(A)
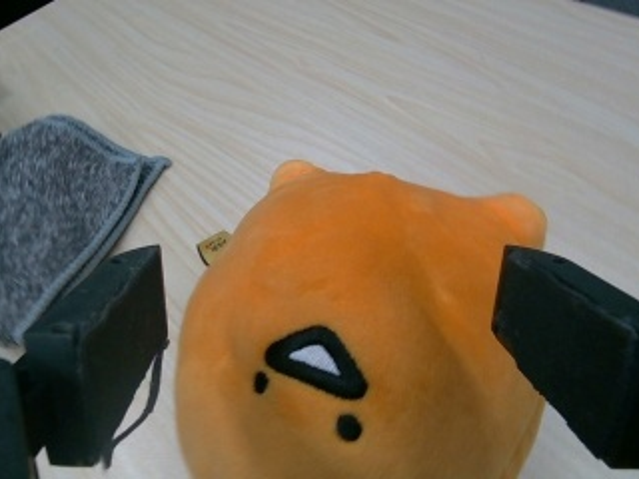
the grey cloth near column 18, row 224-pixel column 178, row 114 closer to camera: the grey cloth near column 18, row 224
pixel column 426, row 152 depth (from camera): 27.8 centimeters
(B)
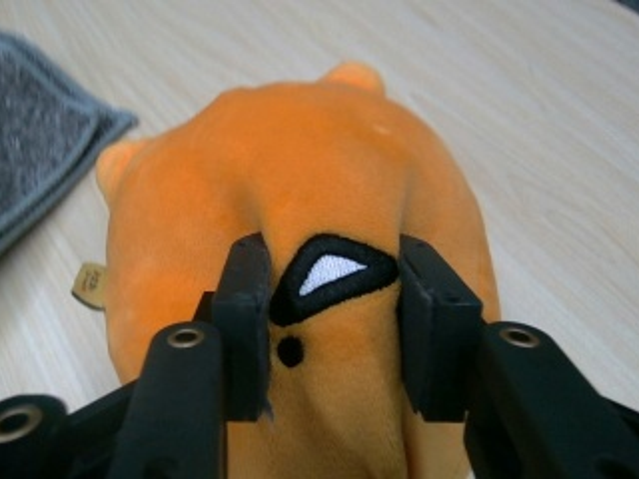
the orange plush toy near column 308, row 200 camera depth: 9.4 centimeters
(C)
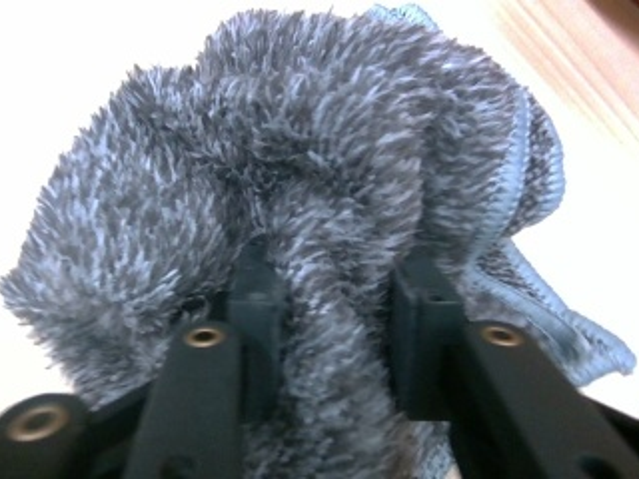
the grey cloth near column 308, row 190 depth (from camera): 8.6 centimeters
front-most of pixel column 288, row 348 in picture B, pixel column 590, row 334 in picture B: pixel column 288, row 348 in picture B
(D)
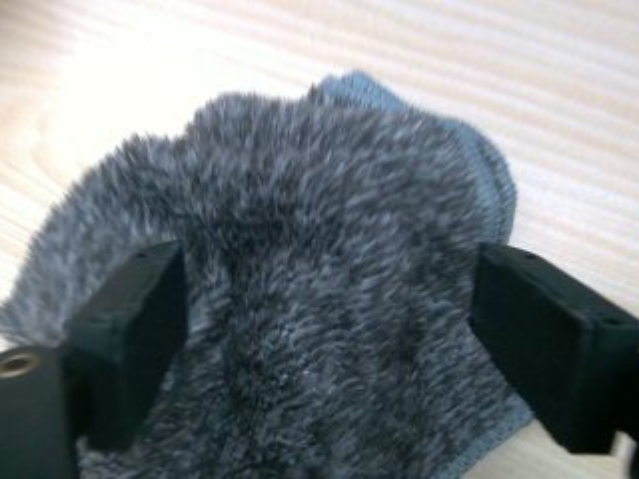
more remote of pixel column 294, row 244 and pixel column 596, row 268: pixel column 596, row 268
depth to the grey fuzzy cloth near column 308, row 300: 10.1 centimeters
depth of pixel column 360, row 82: 16.5 centimeters
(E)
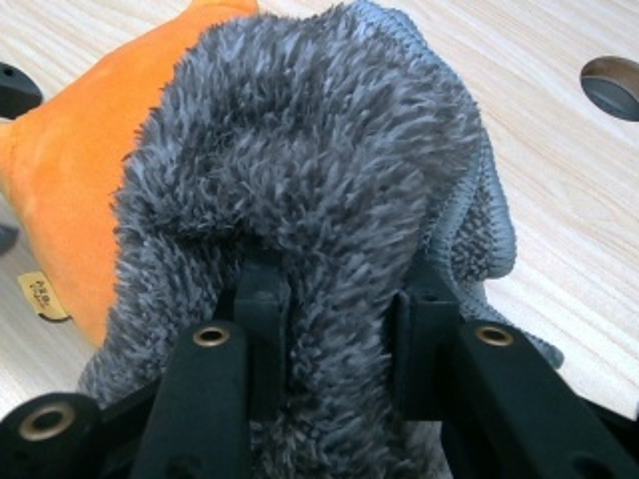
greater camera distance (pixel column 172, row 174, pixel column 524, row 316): pixel column 524, row 316
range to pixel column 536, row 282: 21.2 centimeters
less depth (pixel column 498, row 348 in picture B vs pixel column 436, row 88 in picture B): pixel column 498, row 348 in picture B
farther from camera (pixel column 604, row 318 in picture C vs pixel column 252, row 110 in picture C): pixel column 604, row 318 in picture C
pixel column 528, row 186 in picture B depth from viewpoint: 23.0 centimeters
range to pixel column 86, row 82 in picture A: 35.2 centimeters
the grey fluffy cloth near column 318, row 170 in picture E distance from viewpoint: 7.9 centimeters
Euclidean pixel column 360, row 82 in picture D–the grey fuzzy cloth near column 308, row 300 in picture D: 9.9 centimeters
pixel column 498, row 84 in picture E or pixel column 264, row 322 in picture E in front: pixel column 264, row 322 in picture E
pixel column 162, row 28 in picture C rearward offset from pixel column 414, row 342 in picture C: 5.8 centimeters
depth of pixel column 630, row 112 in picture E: 26.4 centimeters
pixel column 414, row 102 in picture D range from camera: 17.3 centimeters
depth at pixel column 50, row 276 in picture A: 21.5 centimeters
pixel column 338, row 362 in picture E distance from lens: 7.9 centimeters
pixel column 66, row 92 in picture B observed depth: 22.9 centimeters
